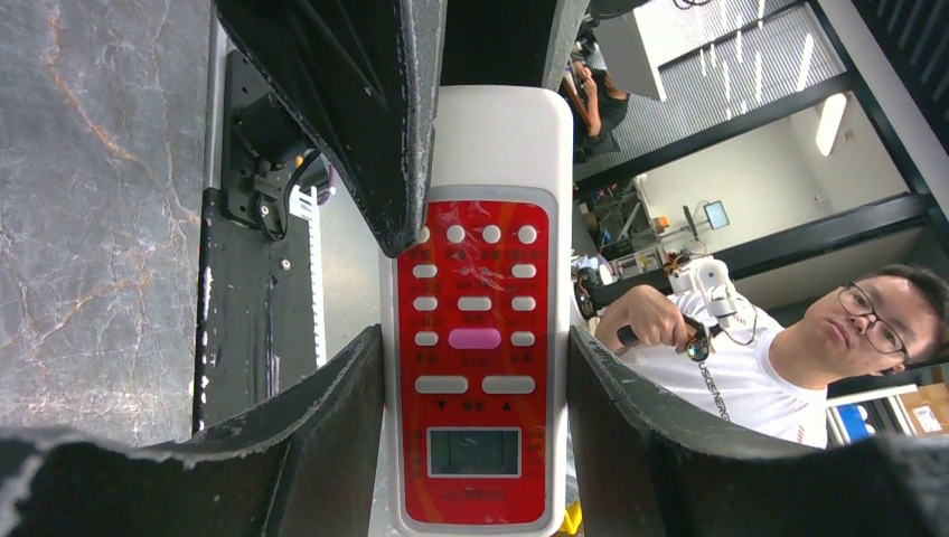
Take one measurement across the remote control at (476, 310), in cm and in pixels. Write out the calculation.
Physical size: about 5.0 cm
Endpoints: (383, 309), (569, 312)
Size in pixels = sqrt((569 - 383)^2 + (312 - 309)^2) = 186 px
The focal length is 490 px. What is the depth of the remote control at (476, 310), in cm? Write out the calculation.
Depth = focal length * physical size / size in pixels = 490 * 5.0 / 186 = 13.2 cm
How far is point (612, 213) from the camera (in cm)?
455.9
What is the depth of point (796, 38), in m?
3.75
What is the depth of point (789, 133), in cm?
391.7
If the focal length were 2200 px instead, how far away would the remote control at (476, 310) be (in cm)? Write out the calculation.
Depth = focal length * physical size / size in pixels = 2200 * 5.0 / 186 = 59.1 cm
